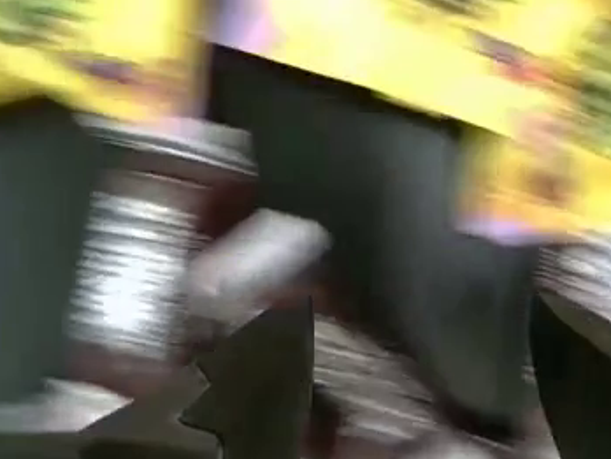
From the camera, how far is pixel (299, 145) in cm?
13.2 centimetres
what is distance of pixel (25, 222) to the camera
In cm, please.
13.9 centimetres
What's the distance to pixel (265, 250) from the camera position in cm?
12.9 centimetres
Judging from the image, how far is pixel (165, 53) from pixel (499, 329) in cm?
9.5 centimetres
From where this photo was taken, how far away is pixel (343, 329) in cm?
12.4 centimetres
